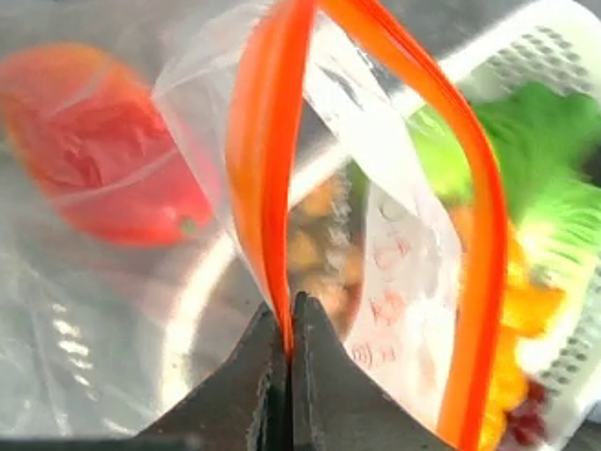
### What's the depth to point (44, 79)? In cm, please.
I'd estimate 31.5 cm.

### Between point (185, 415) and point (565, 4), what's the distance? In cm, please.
Looks like 38.6 cm.

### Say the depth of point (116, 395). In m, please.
Estimated at 0.333 m.

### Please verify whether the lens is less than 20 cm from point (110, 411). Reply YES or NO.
NO

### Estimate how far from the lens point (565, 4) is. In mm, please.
Point (565, 4) sits about 405 mm away.

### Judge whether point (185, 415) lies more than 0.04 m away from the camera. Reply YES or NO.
YES

